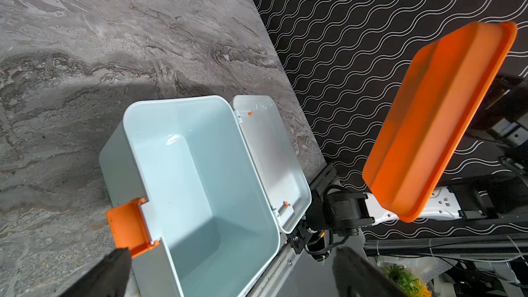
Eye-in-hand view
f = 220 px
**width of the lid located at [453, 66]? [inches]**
3.8

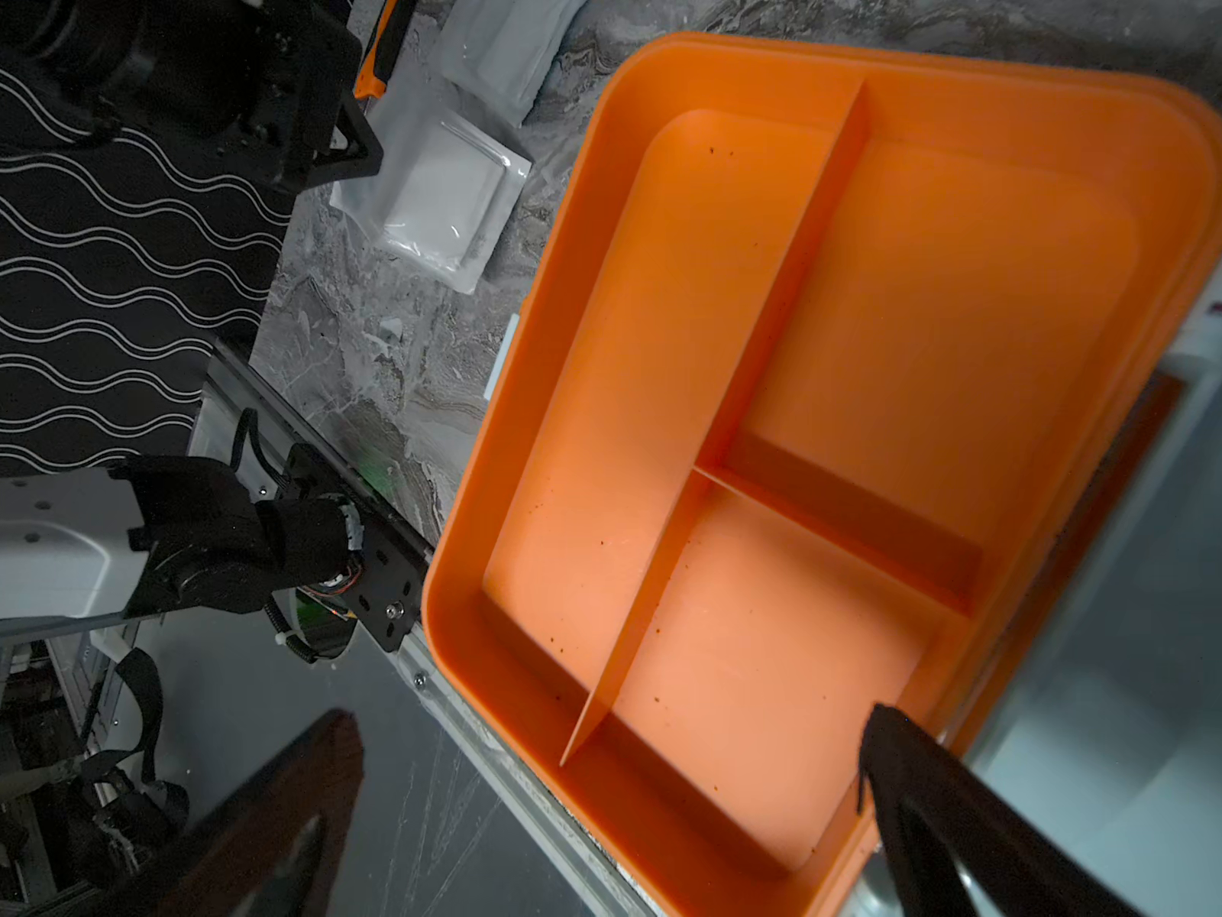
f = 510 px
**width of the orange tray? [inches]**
6.5

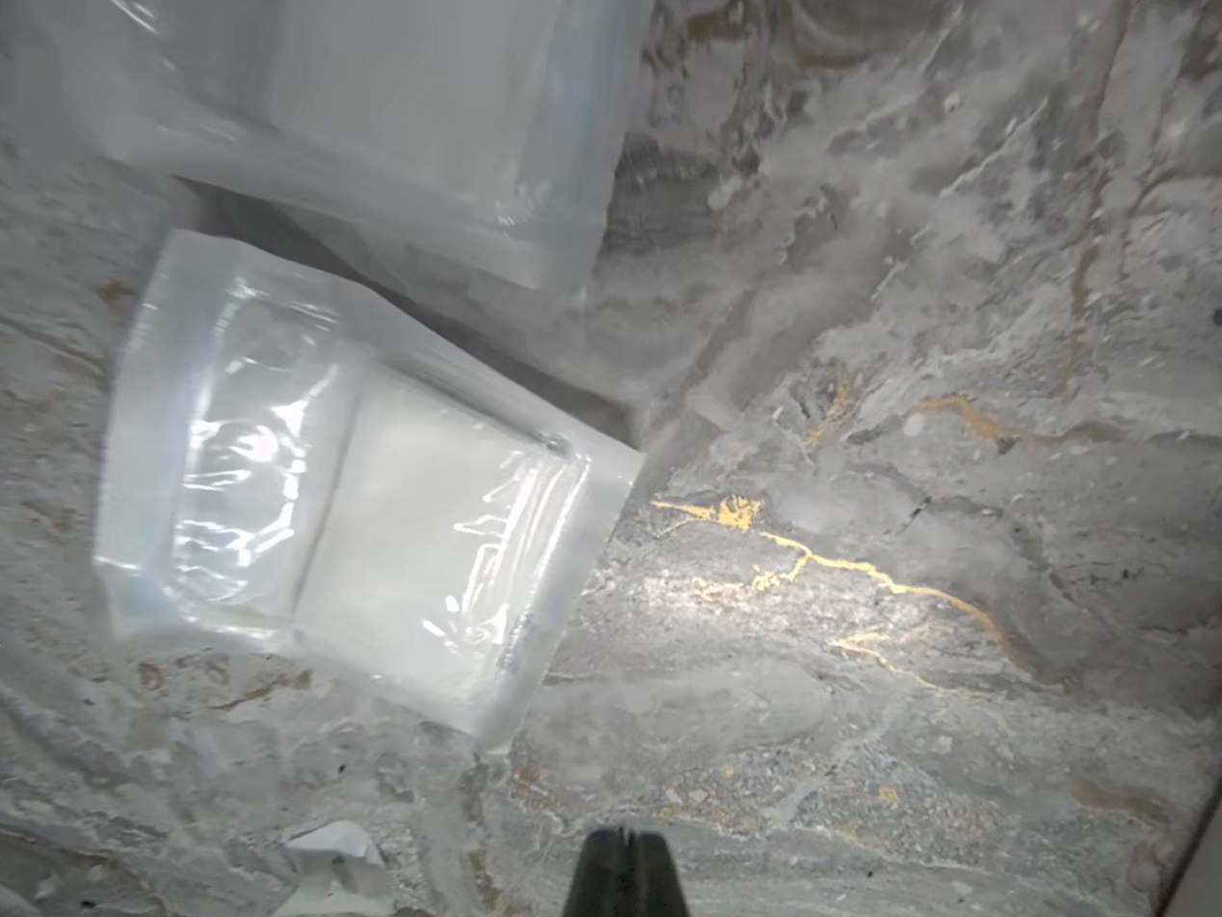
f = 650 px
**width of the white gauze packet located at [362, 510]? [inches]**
4.7

